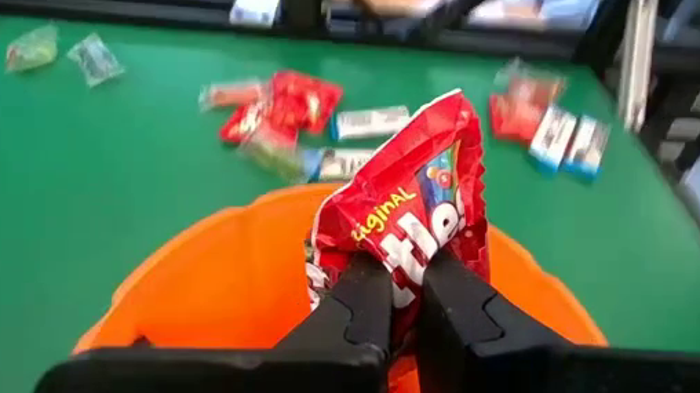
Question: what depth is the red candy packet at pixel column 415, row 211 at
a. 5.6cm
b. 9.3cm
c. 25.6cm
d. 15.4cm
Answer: b

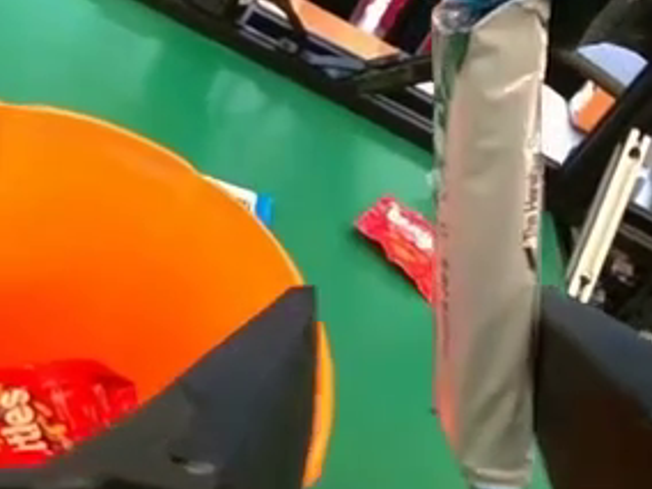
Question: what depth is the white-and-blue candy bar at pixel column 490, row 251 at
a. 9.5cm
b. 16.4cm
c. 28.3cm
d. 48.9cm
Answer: a

